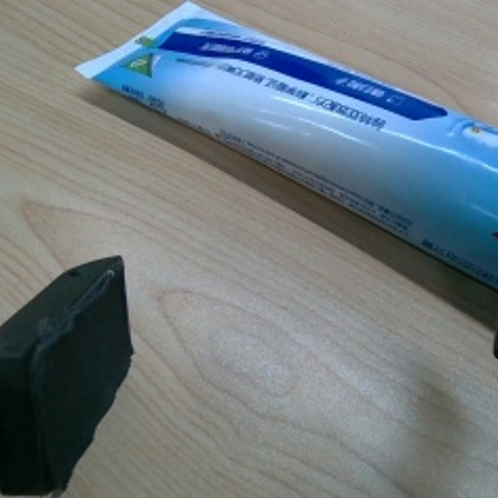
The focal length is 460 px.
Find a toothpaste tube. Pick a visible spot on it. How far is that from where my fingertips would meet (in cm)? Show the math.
Where the fingertips would meet: at (307, 279), depth ≈ 11.2 cm
Toothpaste tube: at (469, 190), depth ≈ 11.4 cm
Ahead = object depth − fingertip depth = 11.4 − 11.2 = 0.2 cm
Right of the fingertips ≈ 4.0 cm
Down from the fingertips ≈ -2.2 cm
Distance = √(ahead² + right² + down²) = √(0.2² + 4.0² + (-2.2)²) = 4.6 cm
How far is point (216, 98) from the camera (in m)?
0.144
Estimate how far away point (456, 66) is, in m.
0.185
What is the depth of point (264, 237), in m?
0.141
